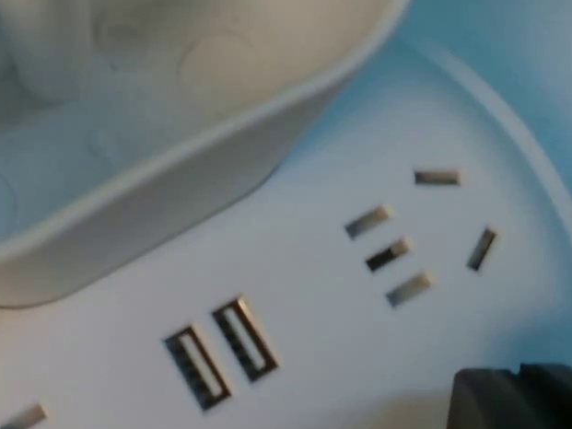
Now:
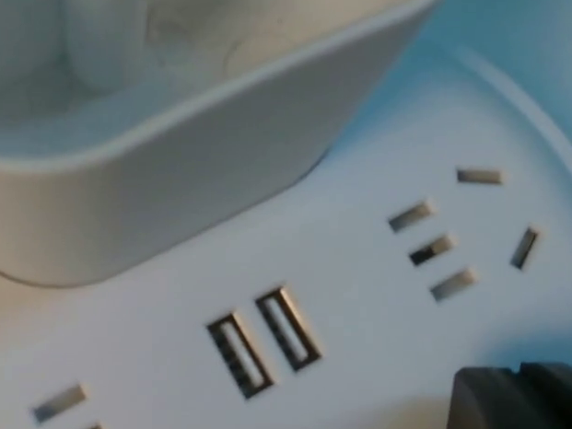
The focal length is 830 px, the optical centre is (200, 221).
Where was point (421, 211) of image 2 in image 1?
[378, 215]
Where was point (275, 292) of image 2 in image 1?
[233, 303]
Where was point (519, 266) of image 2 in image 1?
[475, 268]
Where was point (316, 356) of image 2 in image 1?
[273, 366]
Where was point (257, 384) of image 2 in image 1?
[215, 394]
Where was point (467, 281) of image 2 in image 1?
[423, 285]
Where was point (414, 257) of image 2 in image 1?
[370, 262]
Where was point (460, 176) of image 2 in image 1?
[417, 177]
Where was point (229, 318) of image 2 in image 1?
[187, 329]
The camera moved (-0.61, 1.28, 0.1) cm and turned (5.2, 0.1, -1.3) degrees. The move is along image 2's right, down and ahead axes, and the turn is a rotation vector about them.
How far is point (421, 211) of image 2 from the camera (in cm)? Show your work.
Same point in image 1: (378, 215)
Lens distortion: small
With the camera's turn undone = (378, 215) rotated by (-5.2, -0.1, 1.3) degrees = (376, 295)
Parallax in y = 295 − 211 = 84 px
Pixels from centre = 295 − 221 = 74 px
Depth = (focal length × move down − pixels from centre × move ahead) ÷ parallax = (830 × 1.28 − 74 × 0.1) ÷ 84 = (1062.4 − 7.4) ÷ 84 = 1055 ÷ 84 = 12.6 cm
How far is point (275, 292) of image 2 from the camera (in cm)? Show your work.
Same point in image 1: (233, 303)
Lens distortion: small
With the camera's turn undone = (233, 303) rotated by (-5.2, -0.1, 1.3) degrees = (229, 381)
Parallax in y = 381 − 292 = 89 px
Pixels from centre = 381 − 221 = 160 px
Depth = (focal length × move down − pixels from centre × move ahead) ÷ parallax = (830 × 1.28 − 160 × 0.1) ÷ 89 = (1062.4 − 16) ÷ 89 = 1046.4 ÷ 89 = 11.8 cm
